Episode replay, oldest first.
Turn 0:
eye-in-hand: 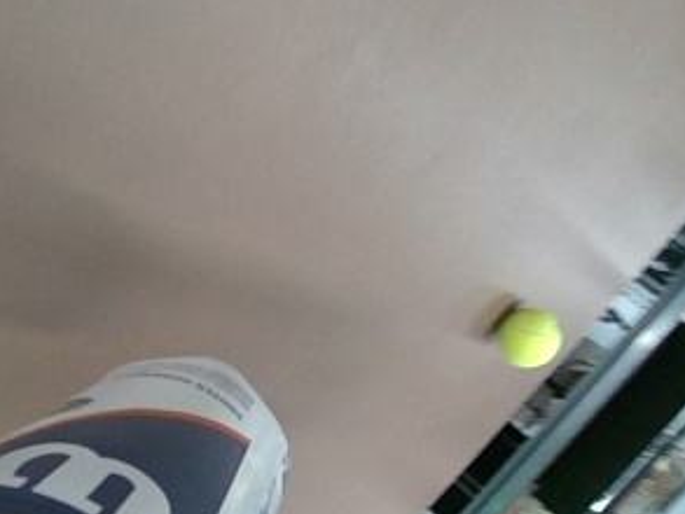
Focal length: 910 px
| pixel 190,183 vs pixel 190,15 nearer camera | pixel 190,15 |
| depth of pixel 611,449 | 189.5 cm |
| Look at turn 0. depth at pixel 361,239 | 66.7 cm |
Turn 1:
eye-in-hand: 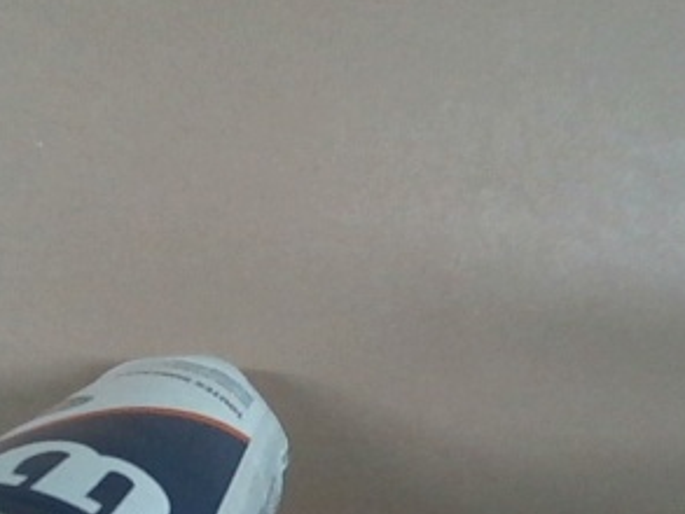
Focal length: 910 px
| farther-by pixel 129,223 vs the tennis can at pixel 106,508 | 19.2 cm |
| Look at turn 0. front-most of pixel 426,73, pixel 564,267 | pixel 426,73 |
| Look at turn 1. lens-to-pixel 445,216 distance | 36.2 cm |
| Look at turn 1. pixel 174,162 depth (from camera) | 35.0 cm |
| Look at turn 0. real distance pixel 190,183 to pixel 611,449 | 160.8 cm |
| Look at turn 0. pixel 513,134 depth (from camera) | 74.0 cm |
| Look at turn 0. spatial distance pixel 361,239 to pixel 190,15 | 28.1 cm |
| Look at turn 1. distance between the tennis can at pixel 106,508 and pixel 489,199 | 24.0 cm |
